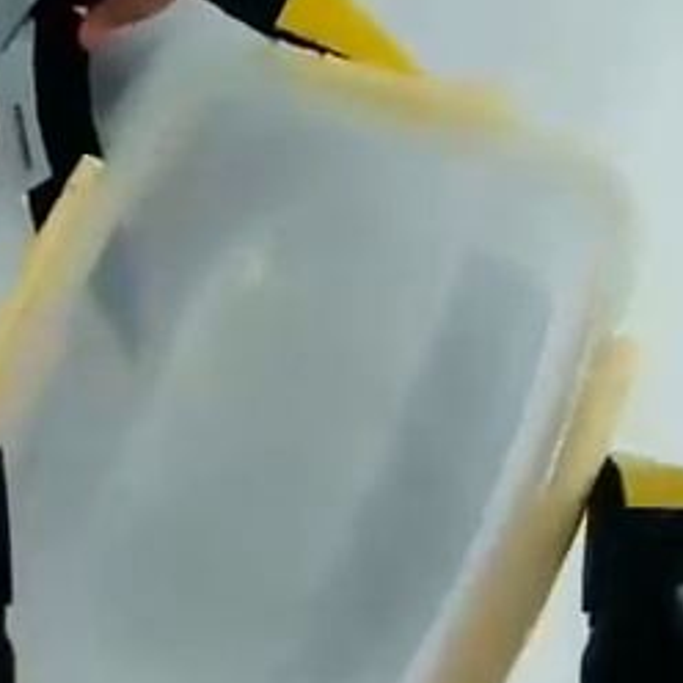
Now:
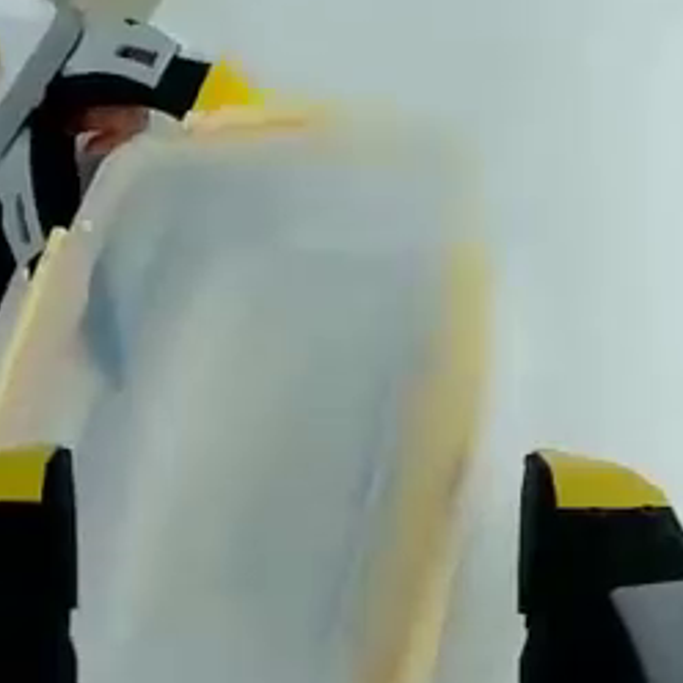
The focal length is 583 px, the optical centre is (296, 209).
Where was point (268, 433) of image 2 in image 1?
[292, 430]
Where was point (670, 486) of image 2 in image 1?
hidden
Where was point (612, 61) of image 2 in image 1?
out of view
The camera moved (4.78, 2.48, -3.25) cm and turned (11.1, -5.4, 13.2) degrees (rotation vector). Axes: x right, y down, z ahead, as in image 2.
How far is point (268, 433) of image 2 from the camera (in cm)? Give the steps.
In image 1: (292, 430)
Lens distortion: too large to triangulate
Estimated depth ≈ 20.4 cm
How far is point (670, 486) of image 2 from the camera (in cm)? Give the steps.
In image 1: hidden, so can't triangulate
Estimated depth ≈ 13.7 cm
